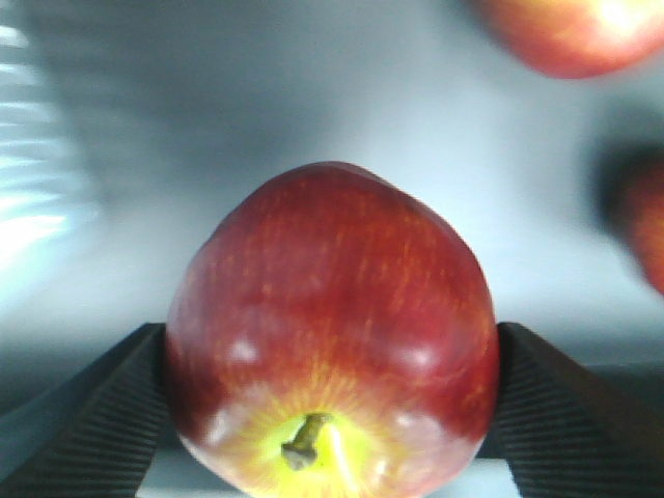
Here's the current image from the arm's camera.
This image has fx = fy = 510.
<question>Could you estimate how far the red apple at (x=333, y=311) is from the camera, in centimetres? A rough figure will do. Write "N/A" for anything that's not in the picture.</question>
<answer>9cm.</answer>
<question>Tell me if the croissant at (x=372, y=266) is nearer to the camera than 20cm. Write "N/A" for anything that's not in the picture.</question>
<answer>N/A</answer>
